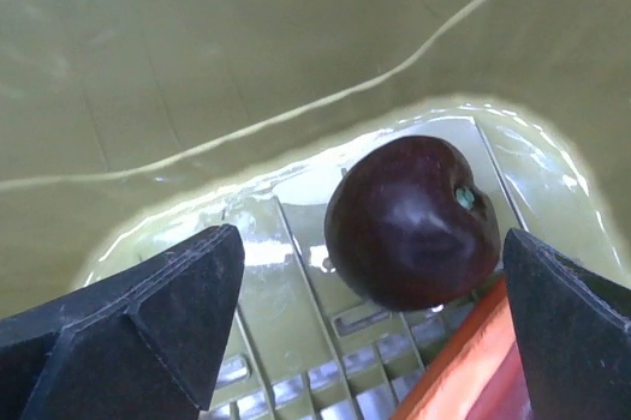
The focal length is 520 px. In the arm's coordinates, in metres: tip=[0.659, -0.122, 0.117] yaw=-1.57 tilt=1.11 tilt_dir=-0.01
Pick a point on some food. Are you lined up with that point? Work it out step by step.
Food: at (410, 223)
Going straight down, the gripper lands at: (373, 244)
Gap right in the picture ≈ 0.013 m
Gap up in the picture ≈ 0.006 m
Picture right, in the arm's axes = (cos(yaw), sin(yaw)) = (cos(-1.57), sin(-1.57)) = (0.001, -1.000)
Picture up, in the arm's axes = (-sin(yaw), cos(yaw)) = (1.000, 0.001)
Move = gap right · picture right + gap up · picture up = 0.013 · (0.001, -1.000) + 0.006 · (1.000, 0.001) = (0.006, -0.013) m
Goal = tip + move = (0.659, -0.122) + (0.006, -0.013) = (0.665, -0.135) m
Distance to move = √(0.006² + (-0.013)²) = 0.014 m
Lined up (within 0.02 m)? 0.014 < 0.02, so yes
